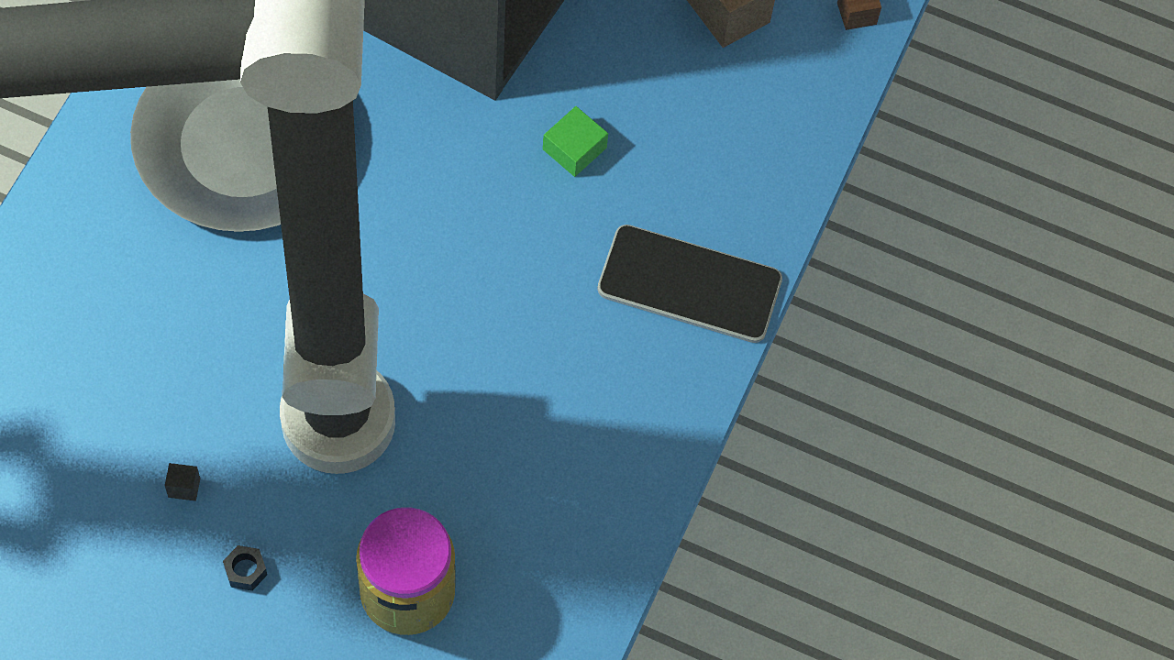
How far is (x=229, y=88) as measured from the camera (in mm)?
2296

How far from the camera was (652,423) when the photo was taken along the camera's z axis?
2182 mm

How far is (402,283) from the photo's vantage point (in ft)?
7.304

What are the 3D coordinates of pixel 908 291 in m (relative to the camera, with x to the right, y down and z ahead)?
(0.404, -0.049, 3.130)

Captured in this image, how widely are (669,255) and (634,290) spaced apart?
0.048 metres

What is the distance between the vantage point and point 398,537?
2.014m

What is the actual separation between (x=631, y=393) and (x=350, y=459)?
10.09 inches

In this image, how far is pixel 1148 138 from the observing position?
3239mm

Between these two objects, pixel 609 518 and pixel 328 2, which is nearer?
pixel 328 2

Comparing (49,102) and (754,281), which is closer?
(754,281)

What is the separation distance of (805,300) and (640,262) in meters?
0.910

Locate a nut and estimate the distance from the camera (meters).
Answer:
[239, 556], 2.102 meters

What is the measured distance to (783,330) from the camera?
122.02 inches

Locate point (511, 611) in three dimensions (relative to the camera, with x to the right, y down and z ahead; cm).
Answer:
(-6.4, 23.8, 210.4)

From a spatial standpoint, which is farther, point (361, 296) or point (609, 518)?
point (609, 518)

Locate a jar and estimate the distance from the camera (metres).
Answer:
(406, 571), 2.002 metres

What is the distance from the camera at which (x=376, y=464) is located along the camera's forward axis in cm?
215.4

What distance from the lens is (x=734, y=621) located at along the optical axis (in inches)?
115.71

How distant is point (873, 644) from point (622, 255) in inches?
34.53
